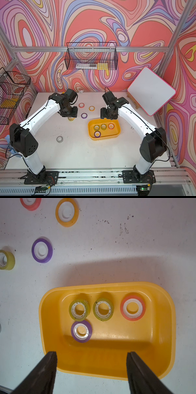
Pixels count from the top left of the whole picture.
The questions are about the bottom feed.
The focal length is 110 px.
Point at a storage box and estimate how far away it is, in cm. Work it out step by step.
Pixel: (166, 319)
Edge pixels: (40, 336), (175, 328)
Size in pixels = sqrt((175 - 40)^2 + (336 - 328)^2) = 135 px
Actual size: about 25.0 cm
Distance = focal length * actual size / size in pixels = 110 * 25.0 / 135 = 20.4 cm
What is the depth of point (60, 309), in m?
0.281
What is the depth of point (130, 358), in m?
0.081
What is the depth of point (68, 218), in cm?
25.3
